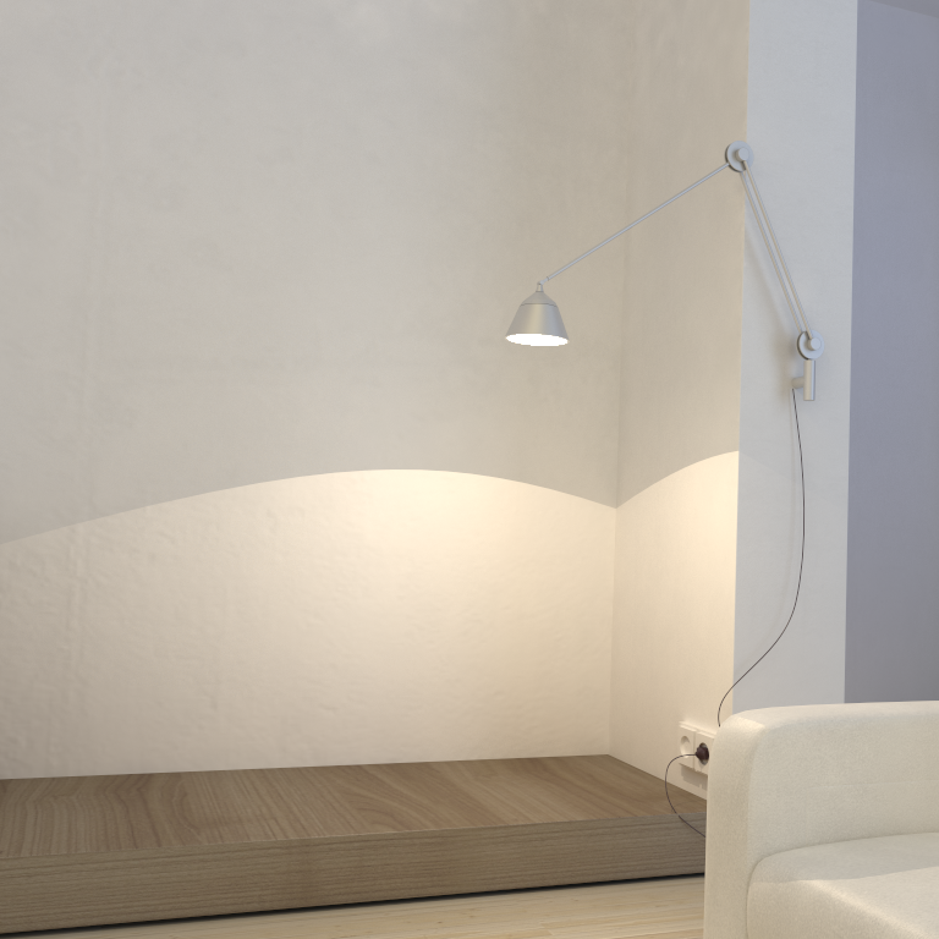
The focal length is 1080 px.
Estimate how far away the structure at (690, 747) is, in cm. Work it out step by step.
Opposite edges: (697, 725), (690, 770)
Actual size ≈ 12.1 cm
Size in pixels = √((697 − 690)² + (770 − 725)²) = 46 px
Distance from the camera = focal length × actual size / size in pixels = 1080 × 12.1 / 46 = 284.1 cm
